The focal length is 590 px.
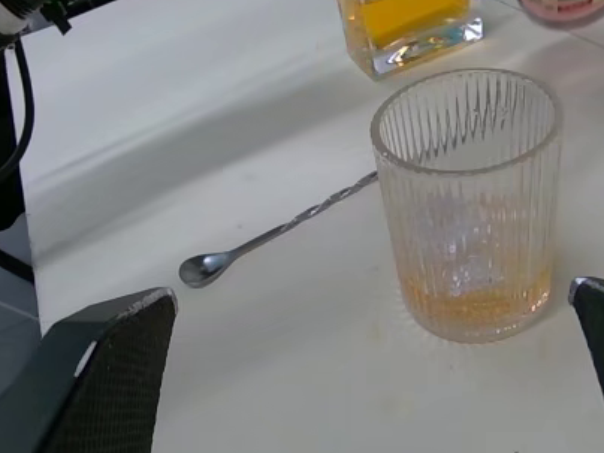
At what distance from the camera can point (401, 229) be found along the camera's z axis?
22.9cm

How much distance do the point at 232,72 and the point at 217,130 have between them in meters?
0.08

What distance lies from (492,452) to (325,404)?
2.77 inches

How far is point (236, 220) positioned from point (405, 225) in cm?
14.7

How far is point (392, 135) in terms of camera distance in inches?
9.31

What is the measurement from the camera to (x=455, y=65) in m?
0.42

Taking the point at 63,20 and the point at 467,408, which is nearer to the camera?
the point at 467,408

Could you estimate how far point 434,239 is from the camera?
21.7cm

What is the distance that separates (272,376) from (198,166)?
185 mm

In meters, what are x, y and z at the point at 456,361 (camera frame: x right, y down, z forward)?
(0.066, 0.057, 0.248)

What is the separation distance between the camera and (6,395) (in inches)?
2.52

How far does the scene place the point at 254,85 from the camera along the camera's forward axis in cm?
46.6

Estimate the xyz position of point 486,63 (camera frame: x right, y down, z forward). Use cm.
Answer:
(12.9, -11.4, 41.3)

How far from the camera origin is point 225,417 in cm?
25.3

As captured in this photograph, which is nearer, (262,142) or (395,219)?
(395,219)

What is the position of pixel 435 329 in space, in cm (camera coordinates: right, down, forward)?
(5.9, 4.5, 25.6)

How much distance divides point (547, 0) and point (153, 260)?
26.2cm

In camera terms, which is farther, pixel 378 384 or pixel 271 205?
pixel 271 205

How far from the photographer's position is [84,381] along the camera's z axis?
6.7 centimetres

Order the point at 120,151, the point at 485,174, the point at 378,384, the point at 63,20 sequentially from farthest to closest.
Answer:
1. the point at 120,151
2. the point at 63,20
3. the point at 378,384
4. the point at 485,174

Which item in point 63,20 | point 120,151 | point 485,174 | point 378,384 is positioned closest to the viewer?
point 485,174

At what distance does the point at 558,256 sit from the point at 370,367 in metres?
0.10

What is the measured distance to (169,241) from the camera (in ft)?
1.15
